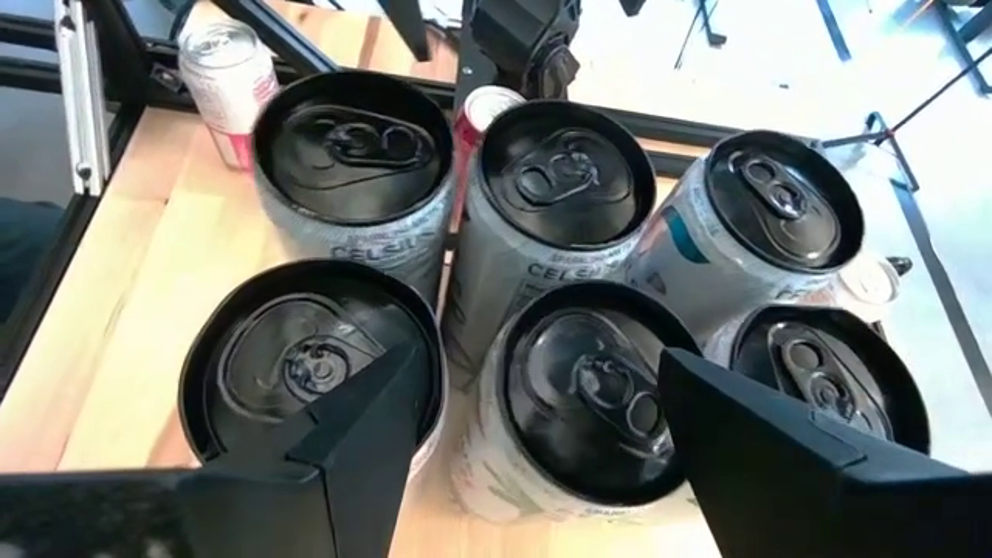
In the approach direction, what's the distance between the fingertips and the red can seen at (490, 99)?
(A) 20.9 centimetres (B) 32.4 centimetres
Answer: B
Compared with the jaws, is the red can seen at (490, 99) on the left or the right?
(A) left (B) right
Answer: A
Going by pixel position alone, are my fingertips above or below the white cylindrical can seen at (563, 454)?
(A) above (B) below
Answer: A
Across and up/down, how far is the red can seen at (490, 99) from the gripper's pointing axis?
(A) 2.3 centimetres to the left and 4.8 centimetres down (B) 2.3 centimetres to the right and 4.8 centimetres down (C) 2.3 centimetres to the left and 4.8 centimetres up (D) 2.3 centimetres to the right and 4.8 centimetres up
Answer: C
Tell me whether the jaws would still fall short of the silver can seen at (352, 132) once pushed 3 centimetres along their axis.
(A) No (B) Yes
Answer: B
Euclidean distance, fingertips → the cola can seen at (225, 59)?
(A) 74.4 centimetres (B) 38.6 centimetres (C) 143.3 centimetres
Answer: B
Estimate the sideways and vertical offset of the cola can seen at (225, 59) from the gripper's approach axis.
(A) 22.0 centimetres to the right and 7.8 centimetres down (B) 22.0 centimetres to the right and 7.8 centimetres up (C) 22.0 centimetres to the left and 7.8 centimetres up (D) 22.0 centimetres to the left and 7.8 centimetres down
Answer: C
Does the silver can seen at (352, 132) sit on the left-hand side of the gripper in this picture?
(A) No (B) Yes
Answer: B
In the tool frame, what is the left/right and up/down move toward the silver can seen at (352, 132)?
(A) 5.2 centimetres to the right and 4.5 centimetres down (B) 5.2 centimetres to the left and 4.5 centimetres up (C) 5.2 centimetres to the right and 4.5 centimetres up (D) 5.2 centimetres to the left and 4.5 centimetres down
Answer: B
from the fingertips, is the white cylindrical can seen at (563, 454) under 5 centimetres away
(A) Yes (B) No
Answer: A
